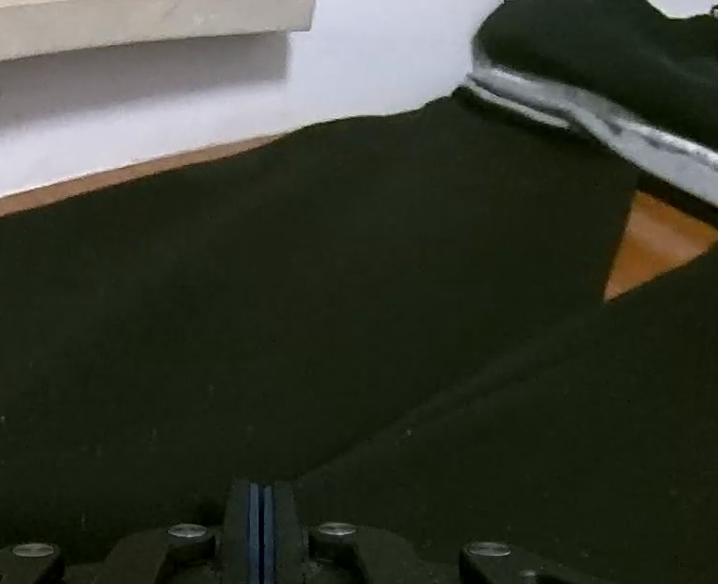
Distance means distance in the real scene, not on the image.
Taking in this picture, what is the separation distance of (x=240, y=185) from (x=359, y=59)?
219 mm

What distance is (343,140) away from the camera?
1.514 ft

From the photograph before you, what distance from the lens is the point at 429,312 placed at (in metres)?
0.31

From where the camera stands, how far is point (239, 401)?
0.763 ft

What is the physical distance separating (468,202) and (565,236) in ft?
0.21

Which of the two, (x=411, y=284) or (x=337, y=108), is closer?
(x=411, y=284)

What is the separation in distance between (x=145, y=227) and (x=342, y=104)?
10.70 inches

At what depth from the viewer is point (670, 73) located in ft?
1.92

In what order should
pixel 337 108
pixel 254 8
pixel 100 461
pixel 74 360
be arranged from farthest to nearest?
pixel 337 108 > pixel 254 8 > pixel 74 360 > pixel 100 461

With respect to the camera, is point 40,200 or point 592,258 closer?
point 40,200

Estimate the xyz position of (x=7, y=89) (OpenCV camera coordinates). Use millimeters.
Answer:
(-175, -106, 317)

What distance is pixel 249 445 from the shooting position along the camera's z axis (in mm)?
217

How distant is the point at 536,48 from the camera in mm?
637

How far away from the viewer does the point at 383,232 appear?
362mm

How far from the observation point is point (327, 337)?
0.902ft

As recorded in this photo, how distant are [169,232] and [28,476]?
0.15 m

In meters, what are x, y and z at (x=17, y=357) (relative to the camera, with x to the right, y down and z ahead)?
(-0.115, 0.021, 0.219)

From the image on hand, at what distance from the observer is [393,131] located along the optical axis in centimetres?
51.0

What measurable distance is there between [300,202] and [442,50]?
1.085 feet

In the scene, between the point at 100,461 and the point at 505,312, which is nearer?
the point at 100,461

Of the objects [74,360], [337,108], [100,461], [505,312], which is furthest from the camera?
[337,108]

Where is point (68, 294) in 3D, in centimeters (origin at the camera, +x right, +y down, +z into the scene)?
(-11.0, 0.0, 25.5)

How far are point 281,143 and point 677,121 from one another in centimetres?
37.8
